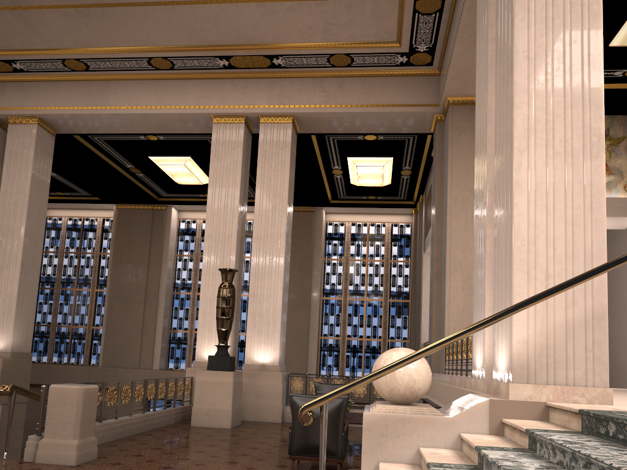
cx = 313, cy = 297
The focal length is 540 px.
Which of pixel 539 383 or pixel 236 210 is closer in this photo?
pixel 539 383

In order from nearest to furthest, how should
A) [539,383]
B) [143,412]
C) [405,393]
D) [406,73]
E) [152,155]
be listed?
[539,383] < [405,393] < [143,412] < [406,73] < [152,155]

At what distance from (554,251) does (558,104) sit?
1207mm

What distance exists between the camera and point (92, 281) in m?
19.3

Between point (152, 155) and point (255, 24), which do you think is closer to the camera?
point (255, 24)

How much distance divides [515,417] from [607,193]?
8.31 m

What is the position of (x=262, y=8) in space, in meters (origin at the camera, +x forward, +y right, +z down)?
(9.50, -0.90, -5.07)

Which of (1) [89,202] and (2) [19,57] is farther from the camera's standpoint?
(1) [89,202]

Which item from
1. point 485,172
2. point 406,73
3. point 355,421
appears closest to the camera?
point 485,172

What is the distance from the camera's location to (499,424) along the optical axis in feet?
13.3

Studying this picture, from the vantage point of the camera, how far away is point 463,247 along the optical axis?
9963 millimetres

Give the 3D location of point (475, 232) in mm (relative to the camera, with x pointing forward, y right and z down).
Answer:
(5906, 1773, -708)

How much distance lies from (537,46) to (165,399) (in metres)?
7.60

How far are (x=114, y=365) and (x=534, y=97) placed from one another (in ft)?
54.7

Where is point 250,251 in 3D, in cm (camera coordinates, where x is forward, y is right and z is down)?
(1882, -219, -159)

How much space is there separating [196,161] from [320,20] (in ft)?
20.5

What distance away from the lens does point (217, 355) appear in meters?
9.47

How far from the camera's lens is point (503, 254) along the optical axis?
455 centimetres

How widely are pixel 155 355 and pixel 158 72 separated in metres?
9.60

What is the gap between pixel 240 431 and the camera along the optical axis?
8.89 m

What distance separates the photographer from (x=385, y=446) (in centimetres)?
412

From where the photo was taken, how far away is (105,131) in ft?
41.8

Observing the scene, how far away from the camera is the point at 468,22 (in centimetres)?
808
